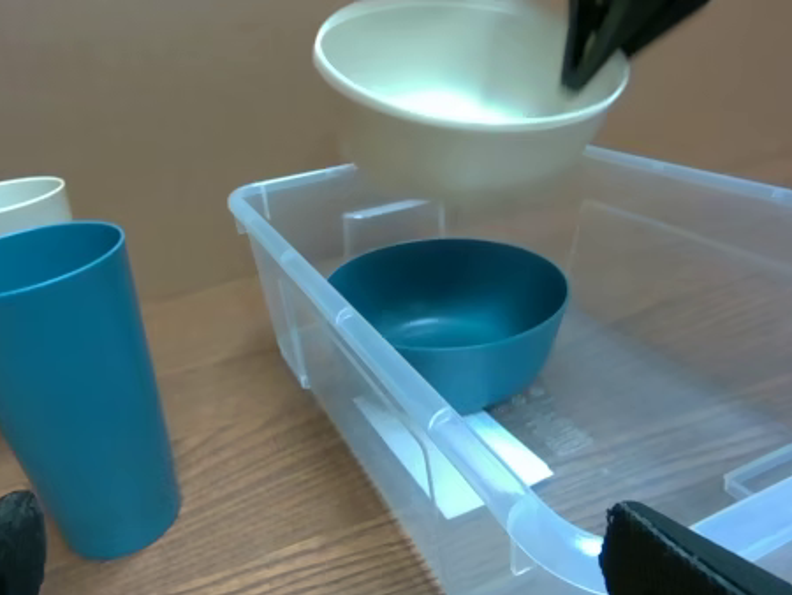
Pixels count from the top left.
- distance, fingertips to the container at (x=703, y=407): 14.2 inches
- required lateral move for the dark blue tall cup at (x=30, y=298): Left
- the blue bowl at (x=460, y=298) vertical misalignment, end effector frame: Down by 4.6 inches
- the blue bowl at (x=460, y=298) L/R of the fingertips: Right
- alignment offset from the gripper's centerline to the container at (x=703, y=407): Right by 9.5 inches, then down by 5.4 inches
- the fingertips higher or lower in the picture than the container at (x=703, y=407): Lower
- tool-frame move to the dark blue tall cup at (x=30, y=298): Left by 4.7 inches, then down by 0.8 inches, then forward by 5.5 inches
